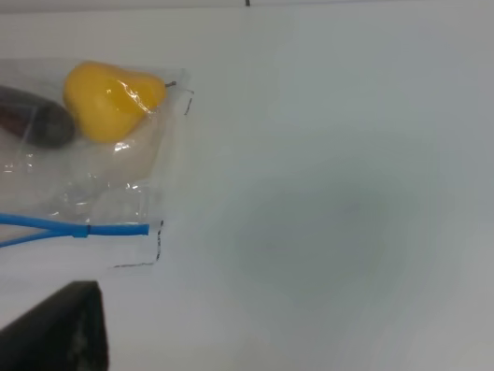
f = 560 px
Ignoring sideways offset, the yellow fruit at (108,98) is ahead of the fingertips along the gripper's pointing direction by 38.5 cm.
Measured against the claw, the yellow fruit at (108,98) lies left.
